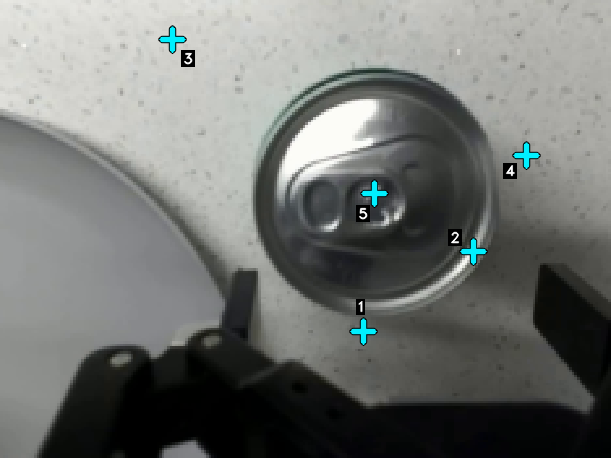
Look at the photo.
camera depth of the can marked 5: 11.2 cm.
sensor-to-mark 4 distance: 21.1 cm.
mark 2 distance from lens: 11.7 cm.
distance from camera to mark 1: 23.1 cm.
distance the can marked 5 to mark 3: 13.5 cm.
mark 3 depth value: 20.6 cm.
